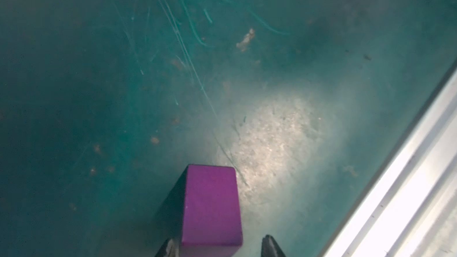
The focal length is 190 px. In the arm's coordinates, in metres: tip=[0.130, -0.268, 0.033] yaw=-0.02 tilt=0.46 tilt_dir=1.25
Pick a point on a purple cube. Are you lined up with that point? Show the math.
Purple cube: pixel (211, 211)
Going straight down, the gripper lands at: (216, 246)
Gap right in the picture ≈ -0.001 m
Gap up in the picture ≈ 0.015 m
Picture right, in the arm's axes = (cos(yaw), sin(yaw)) = (cos(-0.02), sin(-0.02)) = (1.000, -0.020)
Picture up, in the arm's axes = (-sin(yaw), cos(yaw)) = (0.020, 1.000)
Move = gap right * picture right + gap up * picture up = -0.001 * (1.000, -0.020) + 0.015 * (0.020, 1.000) = (-0.001, 0.015) m
Goal = tip + move = (0.130, -0.268) + (-0.001, 0.015) = (0.129, -0.253) m
Length of the move = sqrt((-0.001)^2 + 0.015^2) = 0.015 m
Lined up (within 0.02 m)? 0.015 < 0.02, so yes
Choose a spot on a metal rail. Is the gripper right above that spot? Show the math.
Metal rail: pixel (425, 168)
Going straight down, the gripper lands at: (216, 246)
Gap right in the picture ≈ 0.159 m
Gap up in the picture ≈ 0.024 m
Picture right, in the arm's axes = (cos(yaw), sin(yaw)) = (cos(-0.02), sin(-0.02)) = (1.000, -0.020)
Picture up, in the arm's axes = (-sin(yaw), cos(yaw)) = (0.020, 1.000)
Move = gap right * picture right + gap up * picture up = 0.159 * (1.000, -0.020) + 0.024 * (0.020, 1.000) = (0.159, 0.021) m
Goal = tip + move = (0.130, -0.268) + (0.159, 0.021) = (0.289, -0.247) m
Length of the move = sqrt(0.159^2 + 0.021^2) = 0.160 m
Lined up (within 0.02 m)? 0.160 >= 0.02, so no
